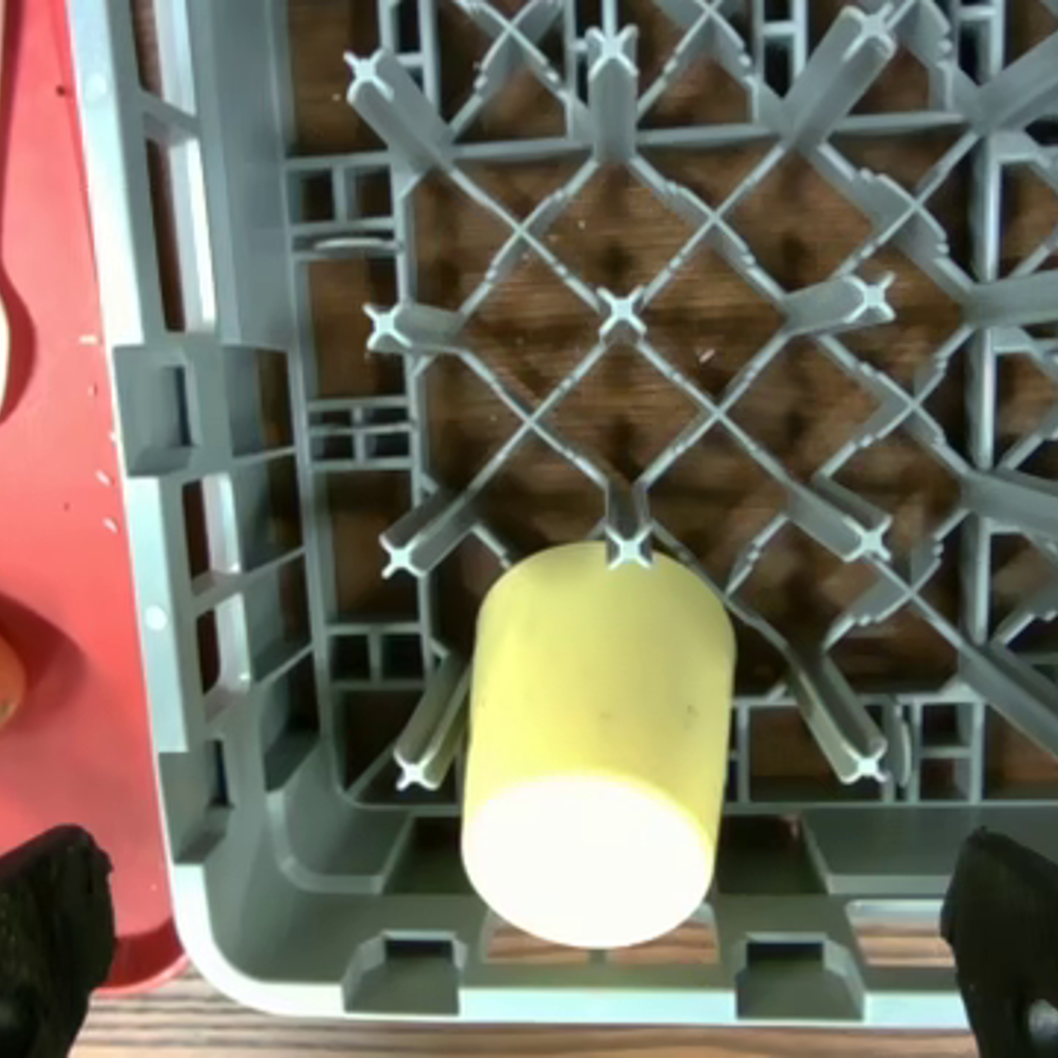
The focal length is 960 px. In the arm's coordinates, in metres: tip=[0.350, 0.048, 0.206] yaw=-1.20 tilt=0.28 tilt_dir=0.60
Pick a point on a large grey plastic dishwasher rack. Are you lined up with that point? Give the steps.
Large grey plastic dishwasher rack: at (148, 530)
Going straight down, the gripper lands at: (567, 575)
Offset right in the picture ≈ -0.094 m
Offset up in the picture ≈ 0.016 m
Picture right, in the arm's axes = (cos(yaw), sin(yaw)) = (cos(-1.20), sin(-1.20)) = (0.362, -0.932)
Picture up, in the arm's axes = (-sin(yaw), cos(yaw)) = (0.932, 0.362)
Move = offset right × picture right + offset up × picture up = -0.094 × (0.362, -0.932) + 0.016 × (0.932, 0.362) = (-0.019, 0.093) m
Goal = tip + move = (0.350, 0.048) + (-0.019, 0.093) = (0.331, 0.141) m
Length of the move = √((-0.019)² + 0.093²) = 0.095 m
Lined up (within 0.02 m)? 0.095 ≥ 0.02, so no
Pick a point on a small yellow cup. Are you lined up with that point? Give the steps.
Small yellow cup: at (595, 733)
Going straight down, the gripper lands at: (567, 575)
Offset right in the picture ≈ 0.007 m
Offset up in the picture ≈ -0.027 m
Picture right, in the arm's axes = (cos(yaw), sin(yaw)) = (cos(-1.20), sin(-1.20)) = (0.362, -0.932)
Picture up, in the arm's axes = (-sin(yaw), cos(yaw)) = (0.932, 0.362)
Move = offset right × picture right + offset up × picture up = 0.007 × (0.362, -0.932) + (-0.027) × (0.932, 0.362) = (-0.023, -0.016) m
Goal = tip + move = (0.350, 0.048) + (-0.023, -0.016) = (0.327, 0.032) m
Length of the move = √((-0.023)² + (-0.016)²) = 0.028 m
Lined up (within 0.02 m)? 0.028 ≥ 0.02, so no
